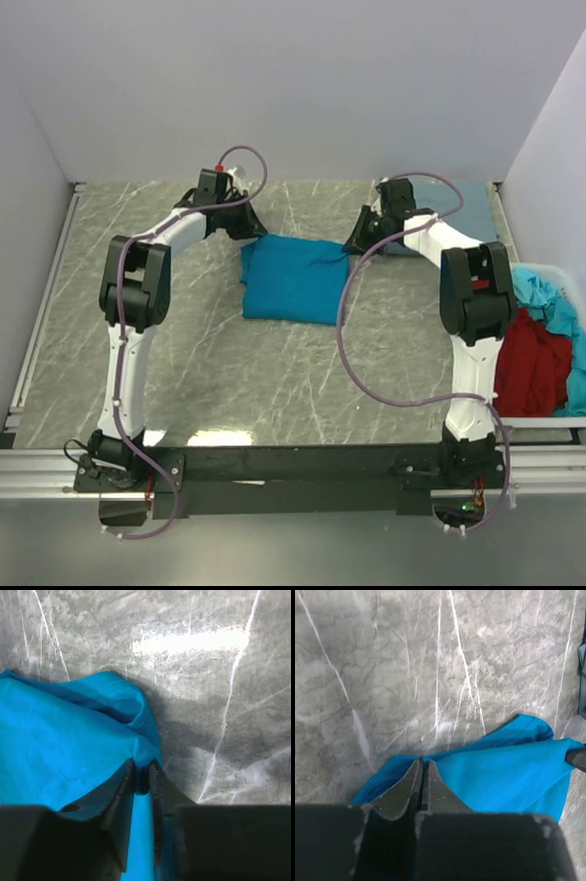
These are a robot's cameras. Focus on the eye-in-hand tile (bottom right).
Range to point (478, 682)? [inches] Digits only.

8.1

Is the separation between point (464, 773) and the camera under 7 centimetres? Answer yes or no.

no

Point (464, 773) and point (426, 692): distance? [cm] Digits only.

6.5

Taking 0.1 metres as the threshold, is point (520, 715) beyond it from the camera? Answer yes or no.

yes

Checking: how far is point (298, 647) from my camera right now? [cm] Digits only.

11.8

